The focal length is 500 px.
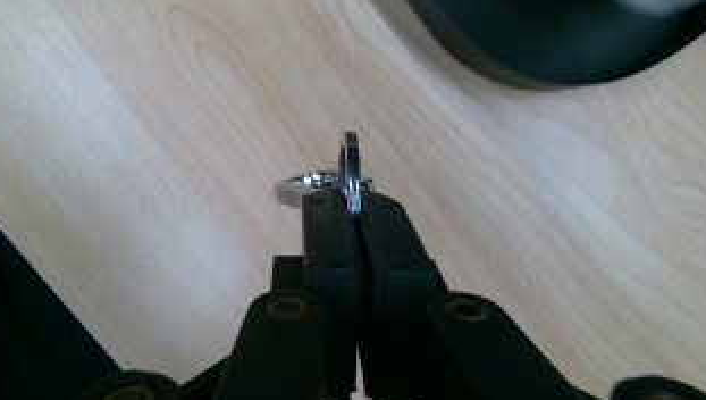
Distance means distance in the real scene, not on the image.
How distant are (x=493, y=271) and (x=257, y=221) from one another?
12.4 cm

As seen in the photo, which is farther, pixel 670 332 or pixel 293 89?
pixel 670 332

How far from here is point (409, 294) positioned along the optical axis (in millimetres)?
79

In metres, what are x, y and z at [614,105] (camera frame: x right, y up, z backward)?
(0.128, 0.047, -0.257)

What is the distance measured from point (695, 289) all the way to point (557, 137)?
0.364ft

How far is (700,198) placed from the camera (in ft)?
0.877

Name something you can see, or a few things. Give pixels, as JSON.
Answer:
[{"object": "metal key ring", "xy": [350, 164]}]

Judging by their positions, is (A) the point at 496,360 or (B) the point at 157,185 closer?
(A) the point at 496,360

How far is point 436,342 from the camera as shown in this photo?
0.069 m

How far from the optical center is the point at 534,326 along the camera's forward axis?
26.6 cm

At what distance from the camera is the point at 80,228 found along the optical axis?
0.780 ft

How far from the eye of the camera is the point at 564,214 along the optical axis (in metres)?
0.260

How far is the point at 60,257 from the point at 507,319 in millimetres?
239

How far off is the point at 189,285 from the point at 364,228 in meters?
0.176

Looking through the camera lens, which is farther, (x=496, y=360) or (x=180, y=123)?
(x=180, y=123)

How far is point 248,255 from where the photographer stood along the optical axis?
0.812 ft

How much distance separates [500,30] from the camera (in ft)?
0.808

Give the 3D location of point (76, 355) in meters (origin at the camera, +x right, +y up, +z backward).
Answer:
(-0.174, -0.098, -0.292)
